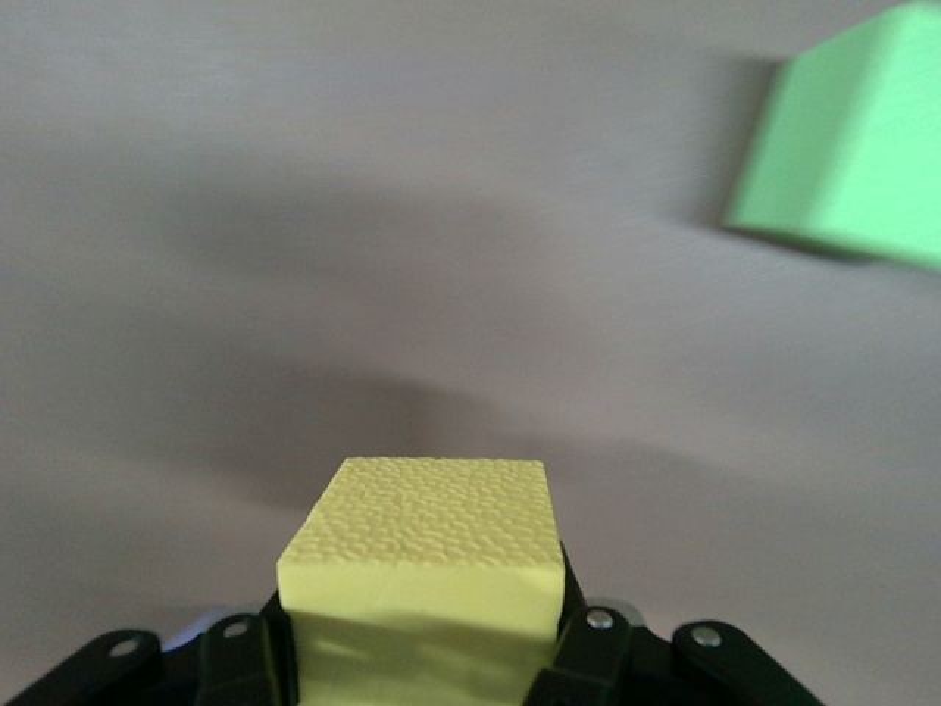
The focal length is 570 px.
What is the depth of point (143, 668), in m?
0.101
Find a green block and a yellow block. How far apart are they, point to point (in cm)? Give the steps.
Green block: pixel (841, 175), depth ≈ 15.8 cm
Yellow block: pixel (422, 572), depth ≈ 11.7 cm
Gap in the image plane ≈ 14.8 cm
Depth gap = 15.8 − 11.7 = 4.1 cm
Straight-line distance = √(gap in the image plane² + depth gap²) = √(14.8² + 4.1²) = 15.4 cm
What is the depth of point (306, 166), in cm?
22.6
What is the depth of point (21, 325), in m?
0.255
